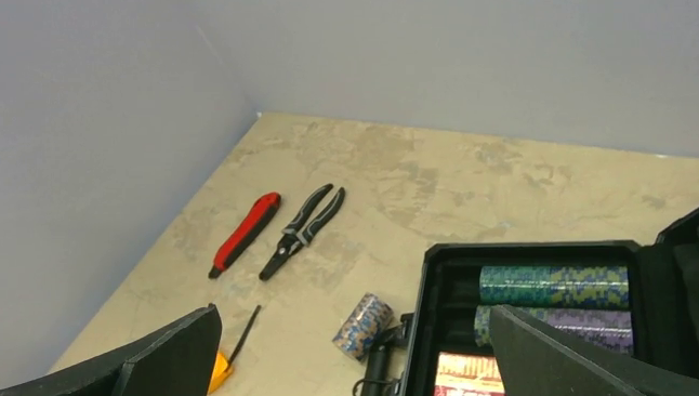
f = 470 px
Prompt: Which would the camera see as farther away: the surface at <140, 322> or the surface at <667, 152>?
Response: the surface at <140, 322>

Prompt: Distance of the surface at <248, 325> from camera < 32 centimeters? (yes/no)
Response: no

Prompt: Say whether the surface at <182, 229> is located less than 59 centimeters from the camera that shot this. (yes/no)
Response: no

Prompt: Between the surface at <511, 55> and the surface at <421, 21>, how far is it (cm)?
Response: 11.7 centimeters

